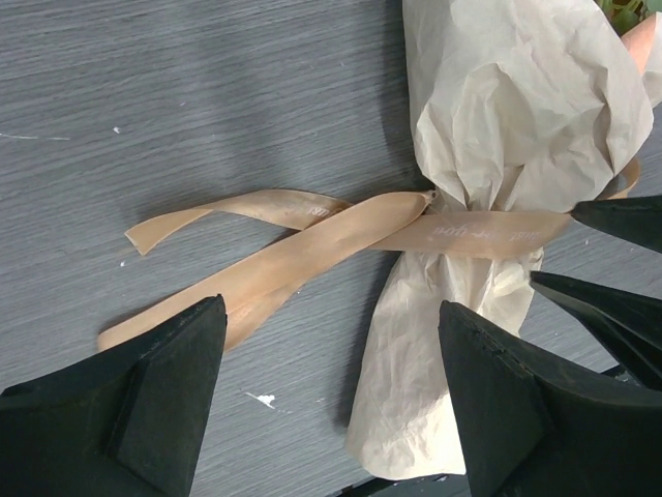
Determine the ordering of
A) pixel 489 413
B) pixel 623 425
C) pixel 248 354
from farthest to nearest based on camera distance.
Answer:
pixel 248 354
pixel 489 413
pixel 623 425

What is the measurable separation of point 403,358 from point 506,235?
9.6 centimetres

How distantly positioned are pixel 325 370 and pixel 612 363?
26.8cm

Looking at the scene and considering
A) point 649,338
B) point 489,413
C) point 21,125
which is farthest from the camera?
point 21,125

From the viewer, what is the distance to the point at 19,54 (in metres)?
0.21

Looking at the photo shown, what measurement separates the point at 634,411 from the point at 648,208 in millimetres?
175

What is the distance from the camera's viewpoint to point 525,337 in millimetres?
353

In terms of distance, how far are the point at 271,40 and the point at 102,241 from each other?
144mm

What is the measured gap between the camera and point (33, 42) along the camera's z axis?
0.21 metres

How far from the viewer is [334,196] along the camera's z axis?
277 millimetres

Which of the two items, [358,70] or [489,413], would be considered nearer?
[489,413]

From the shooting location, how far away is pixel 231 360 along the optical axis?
28.6cm

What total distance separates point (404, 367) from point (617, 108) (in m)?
0.18

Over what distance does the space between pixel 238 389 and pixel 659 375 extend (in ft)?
0.75

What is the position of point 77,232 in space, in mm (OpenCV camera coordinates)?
(-137, -9, 241)

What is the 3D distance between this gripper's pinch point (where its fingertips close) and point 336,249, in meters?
0.12

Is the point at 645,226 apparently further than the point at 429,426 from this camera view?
No

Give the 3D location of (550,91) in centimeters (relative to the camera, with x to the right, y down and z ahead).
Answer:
(10.7, -7.6, 21.5)

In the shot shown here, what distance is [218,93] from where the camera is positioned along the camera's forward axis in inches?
9.59

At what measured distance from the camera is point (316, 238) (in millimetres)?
272

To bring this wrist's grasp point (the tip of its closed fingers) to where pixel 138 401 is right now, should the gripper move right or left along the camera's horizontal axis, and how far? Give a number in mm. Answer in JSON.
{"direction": "left", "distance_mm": 36}

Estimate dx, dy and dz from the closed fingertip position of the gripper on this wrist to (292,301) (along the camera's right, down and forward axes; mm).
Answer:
(-24, 16, 138)

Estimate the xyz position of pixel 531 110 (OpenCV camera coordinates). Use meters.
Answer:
(0.098, -0.067, 0.216)

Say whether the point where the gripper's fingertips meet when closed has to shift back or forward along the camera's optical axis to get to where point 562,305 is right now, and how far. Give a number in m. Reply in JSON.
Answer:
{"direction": "forward", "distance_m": 0.067}

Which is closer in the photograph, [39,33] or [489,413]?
[489,413]

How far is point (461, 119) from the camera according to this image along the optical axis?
8.83 inches

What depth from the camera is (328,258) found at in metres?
0.27
